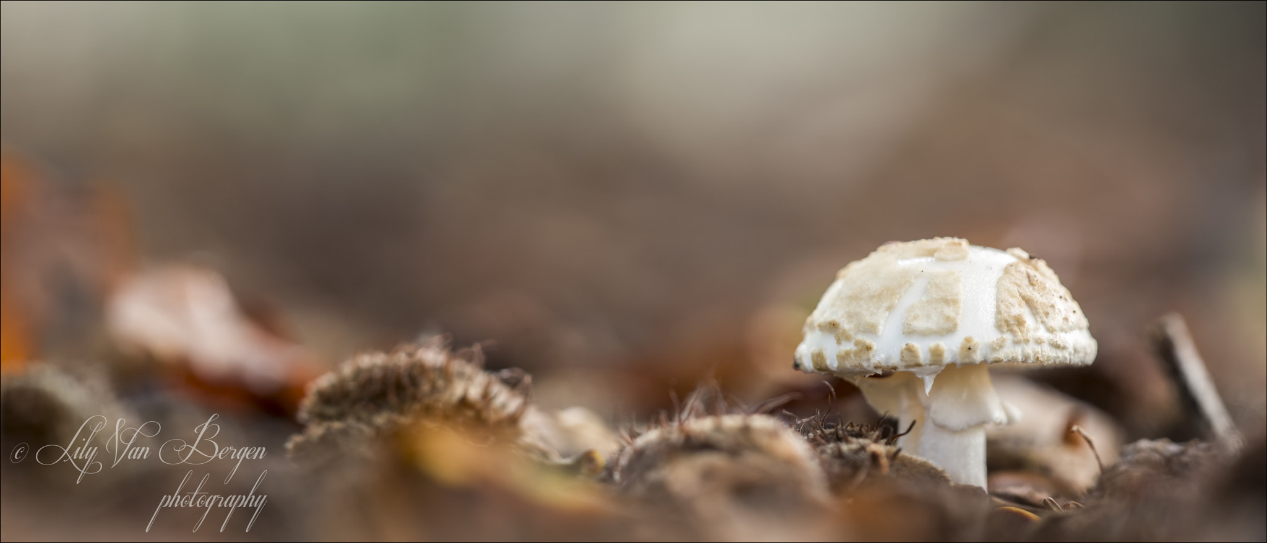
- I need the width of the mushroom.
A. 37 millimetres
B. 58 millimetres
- A. 37 millimetres
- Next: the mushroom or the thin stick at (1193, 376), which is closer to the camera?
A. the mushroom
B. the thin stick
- A. the mushroom
